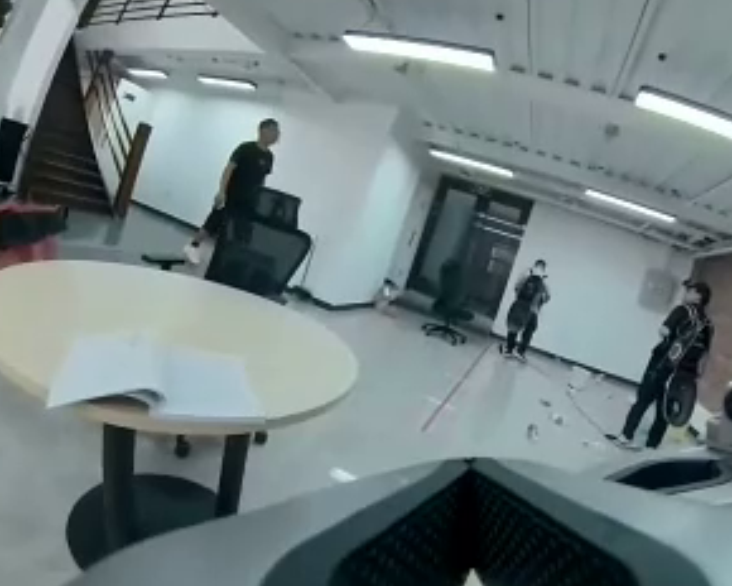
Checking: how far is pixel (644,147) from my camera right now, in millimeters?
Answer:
3102 mm
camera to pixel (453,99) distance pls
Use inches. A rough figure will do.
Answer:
157 in
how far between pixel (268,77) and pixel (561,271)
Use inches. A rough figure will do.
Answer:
197 in
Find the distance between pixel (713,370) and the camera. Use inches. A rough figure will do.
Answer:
138 in
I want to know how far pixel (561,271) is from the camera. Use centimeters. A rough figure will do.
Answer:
461 cm
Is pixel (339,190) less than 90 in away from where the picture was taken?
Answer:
No
